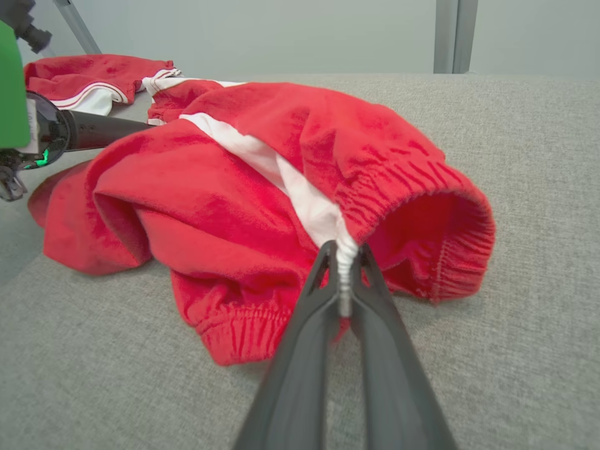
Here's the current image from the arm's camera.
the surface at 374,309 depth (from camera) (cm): 7.1
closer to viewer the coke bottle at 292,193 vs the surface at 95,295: Not in frame
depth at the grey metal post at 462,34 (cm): 50.8
